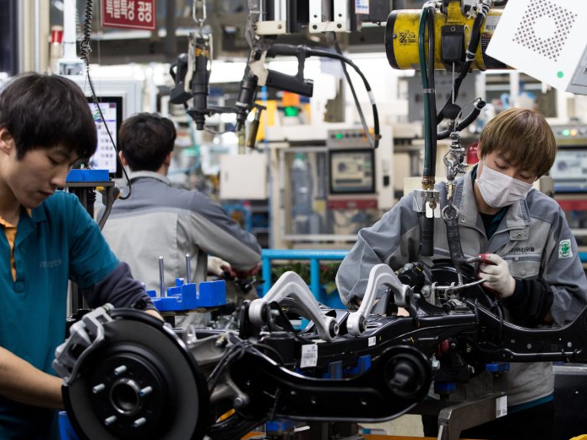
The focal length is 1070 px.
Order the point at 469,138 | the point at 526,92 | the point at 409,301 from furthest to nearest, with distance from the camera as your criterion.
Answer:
the point at 526,92
the point at 469,138
the point at 409,301

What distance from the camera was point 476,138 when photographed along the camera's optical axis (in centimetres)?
869

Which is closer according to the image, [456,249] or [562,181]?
[456,249]

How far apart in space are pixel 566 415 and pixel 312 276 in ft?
6.53

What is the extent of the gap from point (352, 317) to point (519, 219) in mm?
911

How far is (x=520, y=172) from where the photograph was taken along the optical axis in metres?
2.89

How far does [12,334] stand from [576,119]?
7.71 metres

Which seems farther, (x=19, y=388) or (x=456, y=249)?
(x=456, y=249)

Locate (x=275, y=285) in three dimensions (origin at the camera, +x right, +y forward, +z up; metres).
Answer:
(-0.04, 2.15, -0.13)

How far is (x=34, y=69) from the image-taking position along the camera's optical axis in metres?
5.57

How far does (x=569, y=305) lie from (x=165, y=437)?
1.46m

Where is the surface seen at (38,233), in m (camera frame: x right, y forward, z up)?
(-0.50, 2.12, -0.03)

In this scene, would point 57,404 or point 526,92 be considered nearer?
point 57,404

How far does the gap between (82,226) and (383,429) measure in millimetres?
3297

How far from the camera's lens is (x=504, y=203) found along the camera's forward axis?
117 inches

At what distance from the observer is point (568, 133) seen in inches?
343

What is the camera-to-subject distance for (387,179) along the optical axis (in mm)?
9046

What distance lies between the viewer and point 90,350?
75.3 inches

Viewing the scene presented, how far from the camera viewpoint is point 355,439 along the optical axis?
2.33 metres

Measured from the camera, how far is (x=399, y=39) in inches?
125

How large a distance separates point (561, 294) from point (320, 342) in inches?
40.8

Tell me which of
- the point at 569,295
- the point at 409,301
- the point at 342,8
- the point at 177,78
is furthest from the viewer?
the point at 177,78

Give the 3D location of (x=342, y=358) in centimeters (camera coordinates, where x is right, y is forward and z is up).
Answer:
(10, 223, -29)
